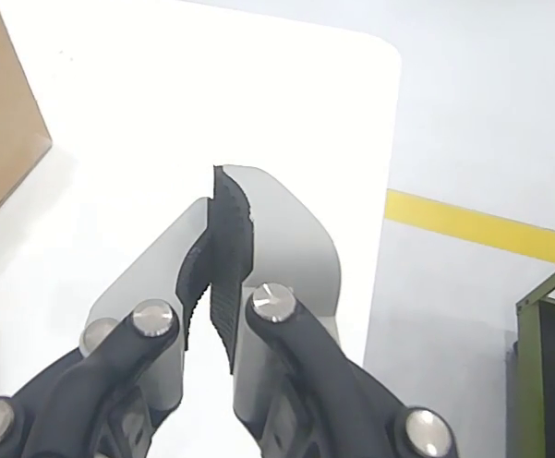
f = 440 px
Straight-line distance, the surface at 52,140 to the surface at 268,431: 0.383 metres.
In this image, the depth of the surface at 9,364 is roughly 0.285 metres.
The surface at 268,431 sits 0.096 metres from the camera.
